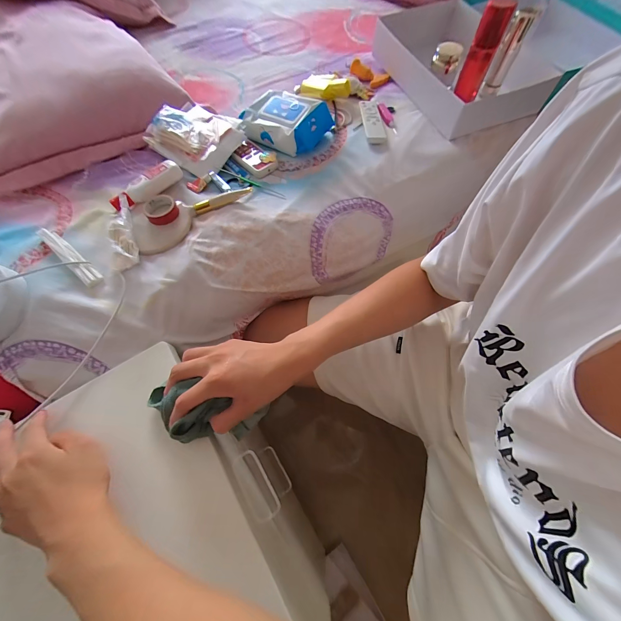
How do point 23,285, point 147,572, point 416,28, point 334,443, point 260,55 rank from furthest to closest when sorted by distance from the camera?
point 334,443 > point 260,55 > point 416,28 > point 23,285 > point 147,572

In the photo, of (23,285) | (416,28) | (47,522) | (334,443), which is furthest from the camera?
(334,443)

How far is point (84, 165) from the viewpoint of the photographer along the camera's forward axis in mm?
553

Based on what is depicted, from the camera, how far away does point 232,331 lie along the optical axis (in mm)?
500

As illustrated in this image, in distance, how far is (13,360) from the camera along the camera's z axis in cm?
37.2

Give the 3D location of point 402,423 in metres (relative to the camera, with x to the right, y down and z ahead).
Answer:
(0.176, 0.217, 0.518)

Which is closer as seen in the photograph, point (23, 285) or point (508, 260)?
point (508, 260)

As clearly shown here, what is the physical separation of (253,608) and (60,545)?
0.576 ft

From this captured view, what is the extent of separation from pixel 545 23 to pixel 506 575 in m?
1.346

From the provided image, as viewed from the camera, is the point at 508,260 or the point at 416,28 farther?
the point at 416,28

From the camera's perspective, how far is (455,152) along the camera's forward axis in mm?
552

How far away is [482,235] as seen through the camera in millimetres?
282

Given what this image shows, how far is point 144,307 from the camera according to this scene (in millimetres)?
402

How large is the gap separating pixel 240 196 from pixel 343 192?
0.617 feet

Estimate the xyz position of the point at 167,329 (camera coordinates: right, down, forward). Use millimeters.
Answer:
(-216, 29, 410)

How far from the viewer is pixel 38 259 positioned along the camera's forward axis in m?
0.425

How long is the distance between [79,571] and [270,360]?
226 millimetres

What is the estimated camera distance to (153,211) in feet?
1.527

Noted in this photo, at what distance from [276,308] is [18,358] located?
38.8 cm

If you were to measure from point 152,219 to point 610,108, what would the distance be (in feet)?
1.742

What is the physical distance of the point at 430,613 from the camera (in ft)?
1.143

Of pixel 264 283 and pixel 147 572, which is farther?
pixel 264 283

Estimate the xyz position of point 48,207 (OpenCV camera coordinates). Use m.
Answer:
(-0.469, -0.184, 0.483)
